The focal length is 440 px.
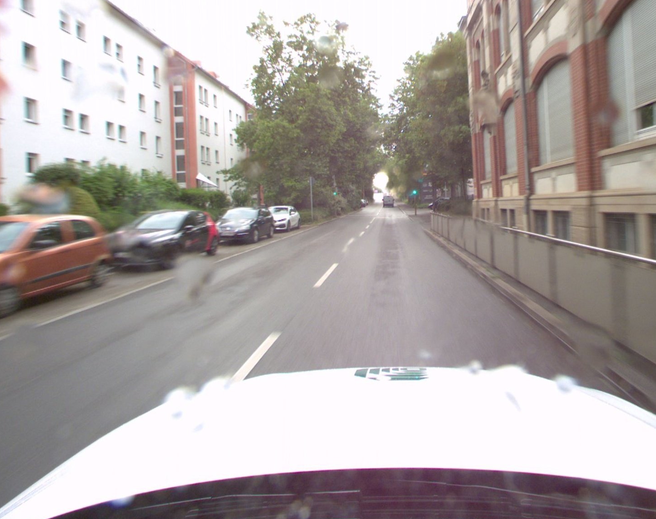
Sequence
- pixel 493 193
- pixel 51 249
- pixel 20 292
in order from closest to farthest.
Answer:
pixel 20 292 < pixel 51 249 < pixel 493 193

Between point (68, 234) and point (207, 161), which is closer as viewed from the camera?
point (68, 234)

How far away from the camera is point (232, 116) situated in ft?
165

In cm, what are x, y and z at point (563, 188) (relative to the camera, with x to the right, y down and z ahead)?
(612, -177, 1061)

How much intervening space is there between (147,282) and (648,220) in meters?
9.63

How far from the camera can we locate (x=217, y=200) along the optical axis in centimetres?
3491

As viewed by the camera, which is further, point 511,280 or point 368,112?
point 368,112

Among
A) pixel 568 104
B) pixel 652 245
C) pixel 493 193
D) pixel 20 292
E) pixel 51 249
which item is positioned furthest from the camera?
pixel 493 193

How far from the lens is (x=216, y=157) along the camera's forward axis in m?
43.8

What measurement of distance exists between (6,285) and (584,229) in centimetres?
1050

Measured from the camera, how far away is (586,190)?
890 cm

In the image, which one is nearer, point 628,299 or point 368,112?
point 628,299

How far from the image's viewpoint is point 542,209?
471 inches

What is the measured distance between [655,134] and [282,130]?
2452cm

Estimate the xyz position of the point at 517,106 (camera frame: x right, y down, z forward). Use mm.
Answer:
(6177, -4885, 13195)

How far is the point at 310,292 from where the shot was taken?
25.5 ft

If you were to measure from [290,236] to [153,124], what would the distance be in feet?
64.1

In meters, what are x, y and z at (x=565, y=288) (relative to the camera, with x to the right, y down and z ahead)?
(2.95, 0.37, 5.21)

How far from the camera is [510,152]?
51.9 feet

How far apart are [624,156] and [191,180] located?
33.7m

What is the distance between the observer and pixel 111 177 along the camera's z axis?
2265 centimetres

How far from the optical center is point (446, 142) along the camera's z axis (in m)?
25.2

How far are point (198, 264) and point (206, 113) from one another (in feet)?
107
